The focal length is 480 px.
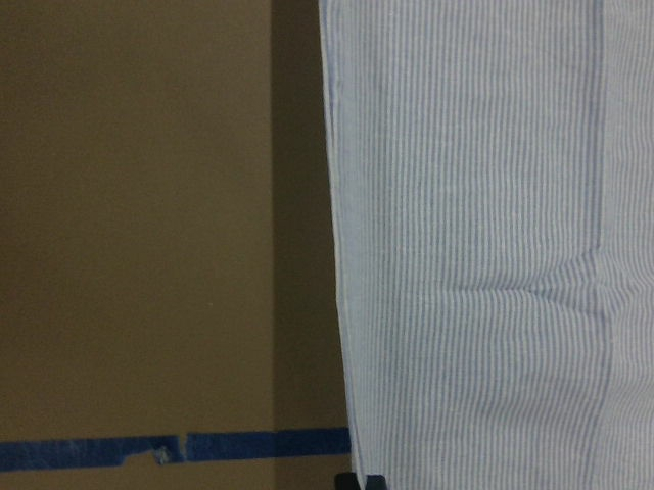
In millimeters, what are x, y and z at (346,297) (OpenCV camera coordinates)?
(7, 19, 180)

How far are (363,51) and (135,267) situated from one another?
4.53 inches

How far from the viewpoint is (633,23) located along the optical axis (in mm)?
200

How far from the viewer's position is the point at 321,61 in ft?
0.582

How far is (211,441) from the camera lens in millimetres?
171

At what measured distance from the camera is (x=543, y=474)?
7.73 inches

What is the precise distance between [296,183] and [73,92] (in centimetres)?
8.2

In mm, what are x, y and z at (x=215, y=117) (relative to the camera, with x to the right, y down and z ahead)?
(-40, -46, 170)

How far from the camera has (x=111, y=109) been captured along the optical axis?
0.163 meters

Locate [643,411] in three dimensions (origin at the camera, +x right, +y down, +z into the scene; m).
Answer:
(0.137, 0.071, 0.205)

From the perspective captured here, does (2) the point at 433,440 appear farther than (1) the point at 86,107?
Yes

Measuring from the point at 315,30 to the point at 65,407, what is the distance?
16.1 centimetres

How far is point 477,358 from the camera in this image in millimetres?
187

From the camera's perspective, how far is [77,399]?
162 mm

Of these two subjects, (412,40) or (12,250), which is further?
(412,40)

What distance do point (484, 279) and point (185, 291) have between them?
4.52 inches

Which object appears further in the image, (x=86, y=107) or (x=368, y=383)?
(x=368, y=383)

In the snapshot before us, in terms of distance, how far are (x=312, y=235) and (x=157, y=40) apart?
0.286ft

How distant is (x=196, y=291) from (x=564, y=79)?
0.171 metres

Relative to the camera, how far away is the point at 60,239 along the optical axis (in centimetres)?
16.0

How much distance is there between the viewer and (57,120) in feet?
0.524
